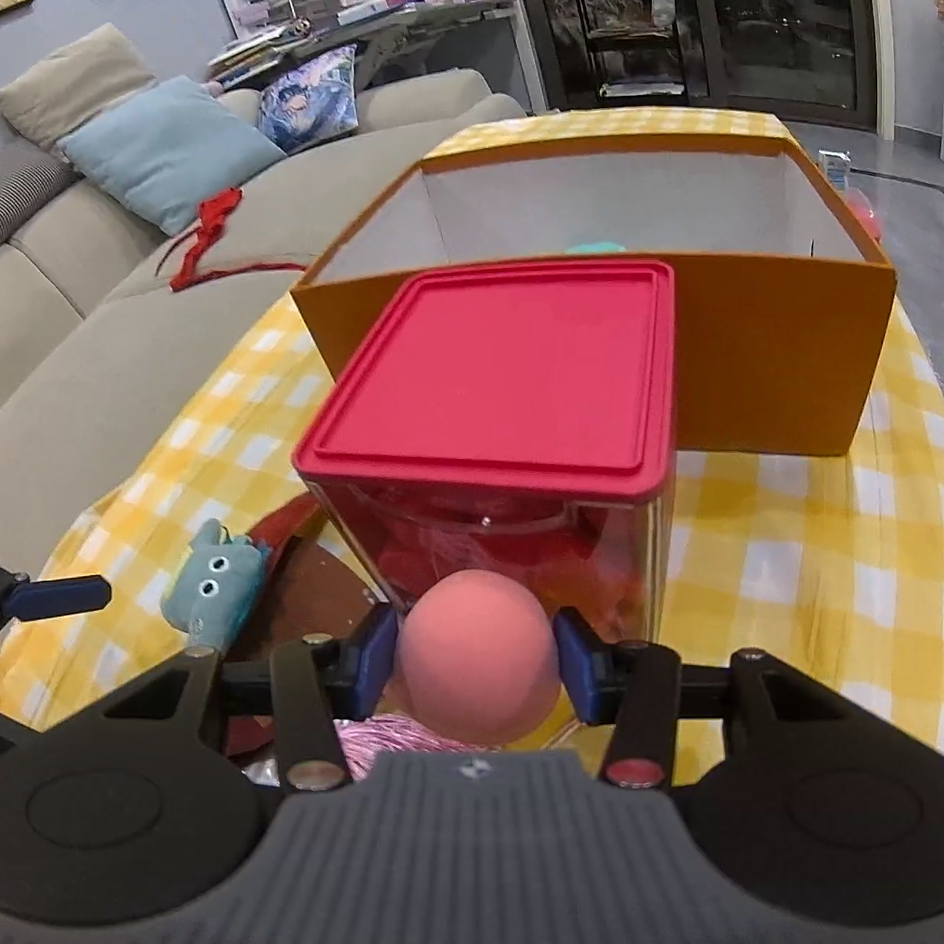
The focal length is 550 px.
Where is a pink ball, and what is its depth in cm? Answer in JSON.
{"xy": [475, 654], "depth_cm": 11.5}
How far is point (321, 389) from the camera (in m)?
0.390
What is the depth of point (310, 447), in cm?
17.2
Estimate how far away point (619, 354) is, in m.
0.165
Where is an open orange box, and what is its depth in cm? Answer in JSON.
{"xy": [777, 378], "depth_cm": 22.0}
